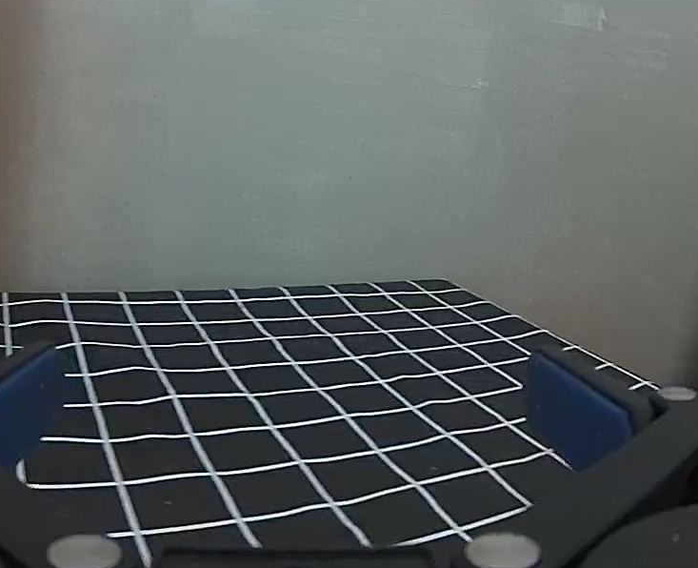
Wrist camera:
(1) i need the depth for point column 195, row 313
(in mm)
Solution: It's about 522 mm away.
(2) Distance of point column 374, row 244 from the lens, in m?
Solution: It's 0.660 m away.
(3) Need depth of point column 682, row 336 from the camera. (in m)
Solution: Depth: 0.976 m.
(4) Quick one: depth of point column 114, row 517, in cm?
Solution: The camera is 27.9 cm from point column 114, row 517.
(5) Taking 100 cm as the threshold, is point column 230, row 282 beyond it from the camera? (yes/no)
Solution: No
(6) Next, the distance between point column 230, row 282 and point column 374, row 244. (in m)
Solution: Estimated: 0.142 m.
